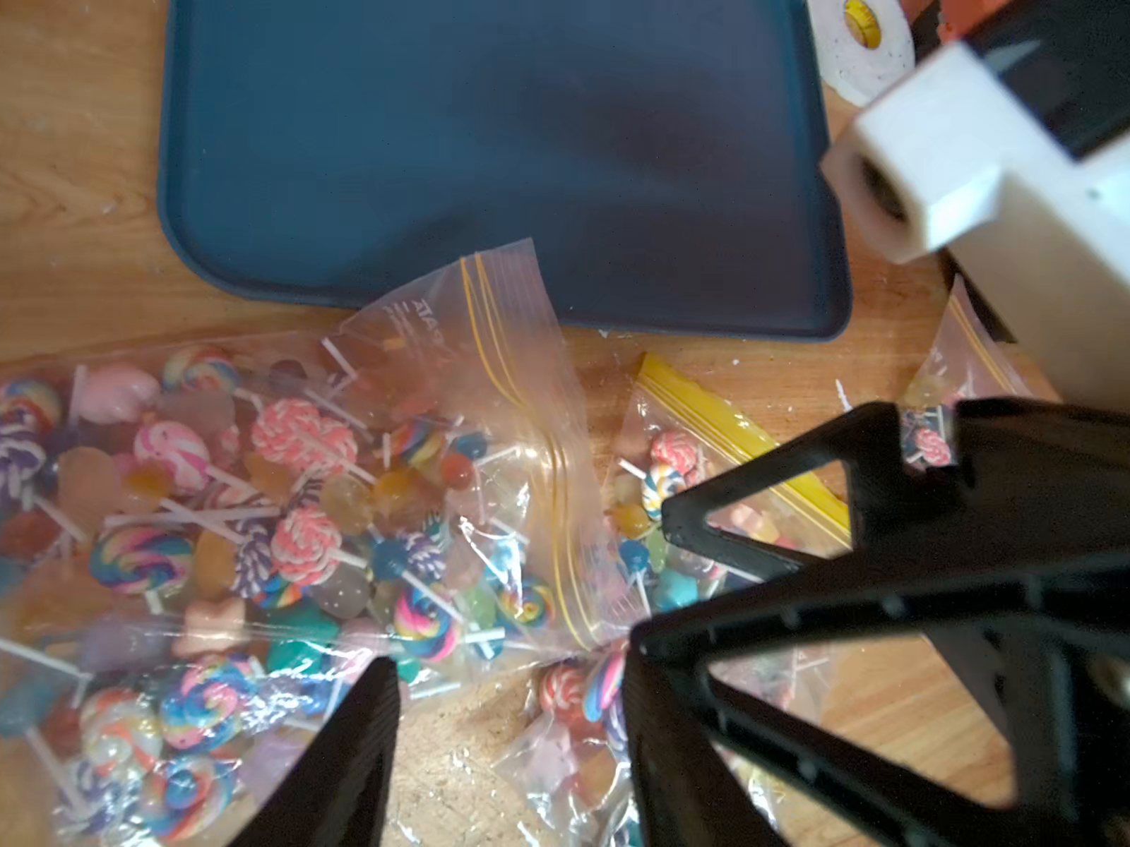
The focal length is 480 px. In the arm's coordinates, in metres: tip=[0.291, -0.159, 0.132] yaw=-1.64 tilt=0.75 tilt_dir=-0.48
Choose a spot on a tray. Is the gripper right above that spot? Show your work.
Tray: at (480, 147)
Where the gripper would land: (422, 603)
Gap right in the image ≈ 0.026 m
Gap up in the image ≈ 0.200 m
Image right, in the arm's axes = (cos(yaw), sin(yaw)) = (cos(-1.64), sin(-1.64)) = (-0.069, -0.998)
Image up, in the arm's axes = (-sin(yaw), cos(yaw)) = (0.998, -0.069)
Move = gap right · image right + gap up · image up = 0.026 · (-0.069, -0.998) + 0.200 · (0.998, -0.069) = (0.198, -0.040) m
Target = tip + move = (0.291, -0.159) + (0.198, -0.040) = (0.489, -0.199) m
Length of the move = √(0.198² + (-0.040)²) = 0.202 m
Lined up (within 0.02 m)? 0.202 ≥ 0.02, so no
